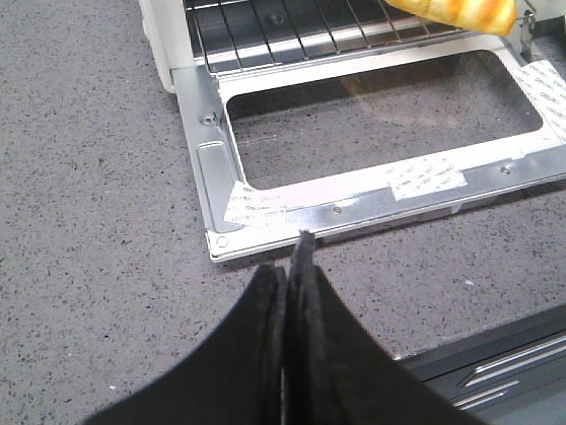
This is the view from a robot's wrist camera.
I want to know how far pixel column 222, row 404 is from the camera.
63mm
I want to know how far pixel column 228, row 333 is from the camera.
87mm
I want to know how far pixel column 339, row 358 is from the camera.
78mm
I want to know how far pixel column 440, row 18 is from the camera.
341mm
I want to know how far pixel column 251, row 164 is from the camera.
374mm
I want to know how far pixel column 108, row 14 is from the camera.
471mm
